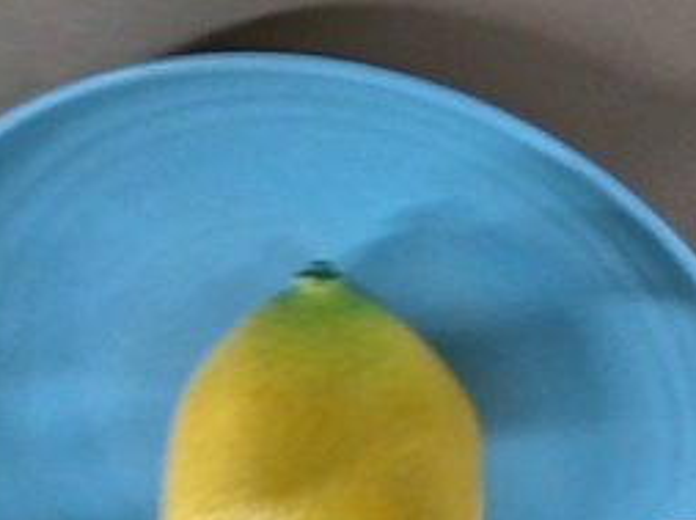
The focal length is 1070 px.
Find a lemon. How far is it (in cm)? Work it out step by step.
Position in the image: (320, 507)
Edges: (163, 503), (480, 503)
Size in pixels = 480 − 163 = 317 px
Actual size ≈ 5.6 cm
Depth = focal length × actual size / size in pixels = 1070 × 5.6 / 317 = 18.9 cm
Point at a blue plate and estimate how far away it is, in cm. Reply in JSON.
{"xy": [53, 282], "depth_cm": 22.6}
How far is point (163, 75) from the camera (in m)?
0.194
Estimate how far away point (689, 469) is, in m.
0.217
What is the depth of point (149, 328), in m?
0.231
